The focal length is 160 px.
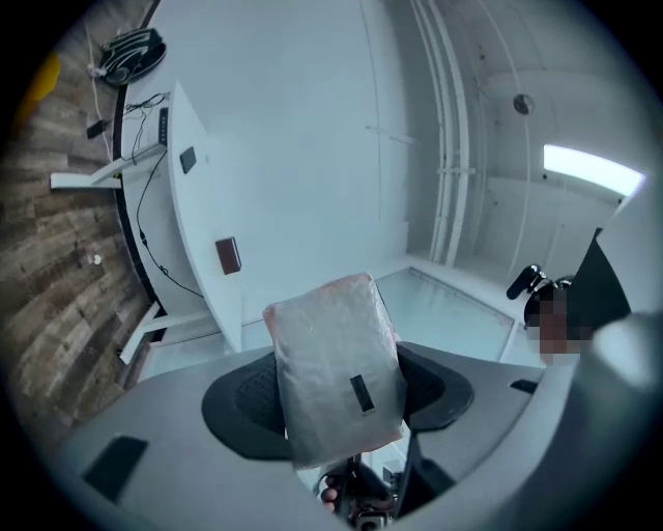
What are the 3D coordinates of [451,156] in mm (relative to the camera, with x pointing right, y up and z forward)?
(1233, 1160, 1211)

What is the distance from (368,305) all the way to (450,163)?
2.01 m

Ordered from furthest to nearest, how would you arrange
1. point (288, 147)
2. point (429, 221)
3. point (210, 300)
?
point (429, 221) → point (288, 147) → point (210, 300)

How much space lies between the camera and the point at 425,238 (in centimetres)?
218.1

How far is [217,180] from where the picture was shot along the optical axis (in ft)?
2.99

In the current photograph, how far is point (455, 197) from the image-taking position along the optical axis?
1.41 meters

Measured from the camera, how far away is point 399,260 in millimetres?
1872

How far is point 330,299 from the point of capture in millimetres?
91

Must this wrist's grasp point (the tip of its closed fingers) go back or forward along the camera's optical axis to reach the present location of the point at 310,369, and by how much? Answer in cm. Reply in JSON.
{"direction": "back", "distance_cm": 3.8}

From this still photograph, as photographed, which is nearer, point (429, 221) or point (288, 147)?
point (288, 147)

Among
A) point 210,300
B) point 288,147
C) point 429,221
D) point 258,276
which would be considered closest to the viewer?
point 210,300

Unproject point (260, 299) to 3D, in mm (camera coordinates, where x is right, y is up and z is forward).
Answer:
(-661, -300, 1312)

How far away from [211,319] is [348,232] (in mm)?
1410

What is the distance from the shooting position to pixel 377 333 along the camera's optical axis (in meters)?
0.08

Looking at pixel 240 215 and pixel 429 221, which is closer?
pixel 240 215

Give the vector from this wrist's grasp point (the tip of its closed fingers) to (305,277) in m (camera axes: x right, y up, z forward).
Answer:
(-0.295, -0.061, 1.412)

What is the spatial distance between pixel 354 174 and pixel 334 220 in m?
0.49

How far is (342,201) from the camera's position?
4.643 feet

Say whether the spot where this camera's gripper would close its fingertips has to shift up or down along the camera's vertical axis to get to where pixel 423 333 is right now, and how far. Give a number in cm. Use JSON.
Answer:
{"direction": "down", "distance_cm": 40.5}

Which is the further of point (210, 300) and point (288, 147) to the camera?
point (288, 147)

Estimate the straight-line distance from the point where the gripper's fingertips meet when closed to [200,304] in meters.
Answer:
1.14

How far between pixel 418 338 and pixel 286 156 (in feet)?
5.41

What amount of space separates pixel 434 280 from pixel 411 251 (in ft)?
2.40

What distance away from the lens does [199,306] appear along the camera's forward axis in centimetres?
81.7

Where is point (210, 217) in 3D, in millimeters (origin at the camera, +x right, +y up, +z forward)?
(-777, 307, 811)

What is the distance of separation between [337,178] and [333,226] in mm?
445

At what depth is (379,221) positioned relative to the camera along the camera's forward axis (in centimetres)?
168.8
